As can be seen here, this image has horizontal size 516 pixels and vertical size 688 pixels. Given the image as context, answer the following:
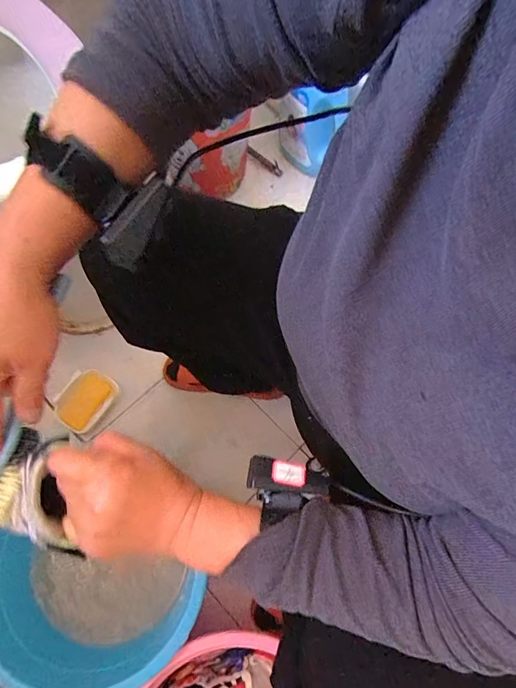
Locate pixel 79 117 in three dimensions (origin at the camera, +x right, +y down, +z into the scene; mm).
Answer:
(-120, -147, 268)

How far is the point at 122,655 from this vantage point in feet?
1.634

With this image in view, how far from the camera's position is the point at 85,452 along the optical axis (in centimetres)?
27.6

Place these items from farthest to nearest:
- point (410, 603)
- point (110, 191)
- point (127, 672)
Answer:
point (127, 672), point (110, 191), point (410, 603)

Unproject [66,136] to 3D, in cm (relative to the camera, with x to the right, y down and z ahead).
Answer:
(-12.9, -13.6, 26.8)

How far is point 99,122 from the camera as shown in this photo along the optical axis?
0.272 m

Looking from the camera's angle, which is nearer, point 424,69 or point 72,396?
point 424,69

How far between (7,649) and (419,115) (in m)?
0.723

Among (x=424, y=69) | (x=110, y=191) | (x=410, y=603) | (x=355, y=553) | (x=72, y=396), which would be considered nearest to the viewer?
(x=424, y=69)

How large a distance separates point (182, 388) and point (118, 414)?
13.6 cm

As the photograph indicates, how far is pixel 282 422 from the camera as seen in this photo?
753mm

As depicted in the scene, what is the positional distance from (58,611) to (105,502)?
1.596 feet

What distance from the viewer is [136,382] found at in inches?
30.19

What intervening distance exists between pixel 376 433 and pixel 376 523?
102 millimetres

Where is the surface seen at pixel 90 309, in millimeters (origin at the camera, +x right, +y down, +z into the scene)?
(-347, -62, 787)

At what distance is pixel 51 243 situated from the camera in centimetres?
27.2

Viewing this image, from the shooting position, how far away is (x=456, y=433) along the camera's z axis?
20.5cm

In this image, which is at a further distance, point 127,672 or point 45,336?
point 127,672

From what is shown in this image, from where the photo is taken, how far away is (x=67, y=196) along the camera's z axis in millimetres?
272

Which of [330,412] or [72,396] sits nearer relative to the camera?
[330,412]

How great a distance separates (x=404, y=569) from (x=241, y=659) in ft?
1.611

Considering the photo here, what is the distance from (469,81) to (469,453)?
17.0cm

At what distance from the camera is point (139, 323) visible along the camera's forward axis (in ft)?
1.483
